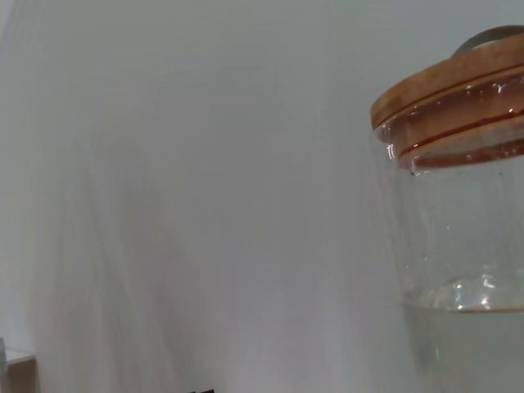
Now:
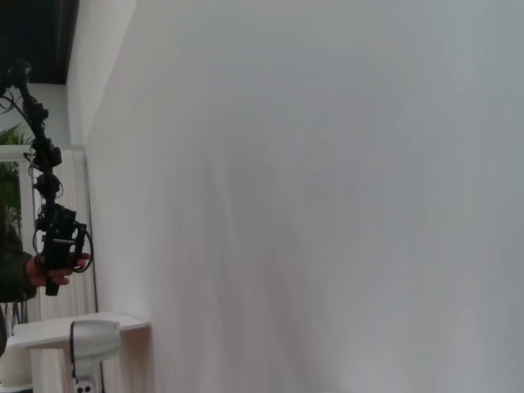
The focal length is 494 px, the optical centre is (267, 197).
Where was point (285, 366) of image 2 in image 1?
[174, 380]
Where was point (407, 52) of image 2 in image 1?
[267, 82]
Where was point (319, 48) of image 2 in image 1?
[192, 74]
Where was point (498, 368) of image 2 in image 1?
[353, 355]
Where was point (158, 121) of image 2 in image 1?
[34, 142]
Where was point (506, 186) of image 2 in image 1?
[350, 197]
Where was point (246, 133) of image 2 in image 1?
[127, 154]
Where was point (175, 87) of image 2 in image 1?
[52, 107]
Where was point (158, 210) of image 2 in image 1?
[38, 235]
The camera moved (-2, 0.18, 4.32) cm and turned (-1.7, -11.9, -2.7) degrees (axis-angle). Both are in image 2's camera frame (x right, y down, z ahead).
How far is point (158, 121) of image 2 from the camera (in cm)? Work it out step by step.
In image 1: (34, 142)
Lens distortion: small
With the camera's turn undone = (34, 142) rotated by (1.7, 11.9, 2.7) degrees = (152, 124)
Disparity in x = 152 - 158 = -6 px, too small to triangulate
Depth ~ 128.5 cm
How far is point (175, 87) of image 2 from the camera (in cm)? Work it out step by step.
In image 1: (52, 107)
Lens distortion: small
With the camera's turn undone = (52, 107) rotated by (1.7, 11.9, 2.7) degrees = (169, 91)
Disparity in x = 169 - 175 = -6 px, too small to triangulate
Depth ~ 115.6 cm
